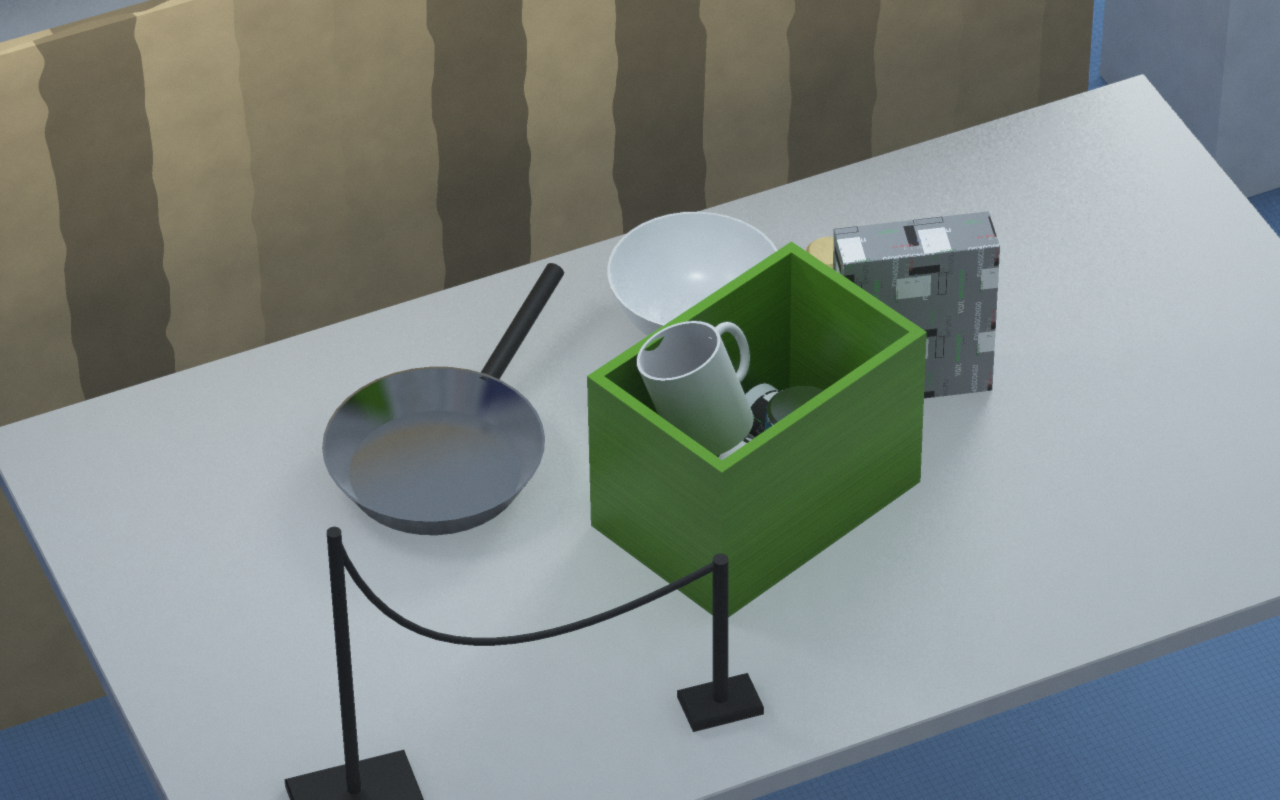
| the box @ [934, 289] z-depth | 5.14 m |
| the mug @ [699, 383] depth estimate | 4.94 m |
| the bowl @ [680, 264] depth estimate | 5.38 m |
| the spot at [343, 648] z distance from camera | 4.67 m |
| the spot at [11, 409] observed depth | 5.42 m |
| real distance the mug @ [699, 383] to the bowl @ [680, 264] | 0.46 m |
